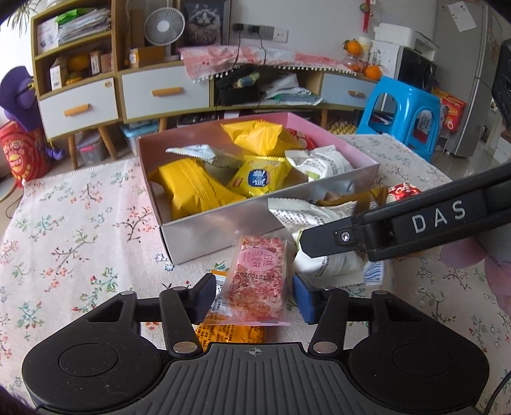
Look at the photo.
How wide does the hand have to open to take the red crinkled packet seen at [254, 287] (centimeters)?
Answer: ~3.7 centimetres
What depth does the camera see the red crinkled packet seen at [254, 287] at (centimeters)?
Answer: ~14.0 centimetres
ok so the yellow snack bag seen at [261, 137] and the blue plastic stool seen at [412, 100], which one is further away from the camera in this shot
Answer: the blue plastic stool
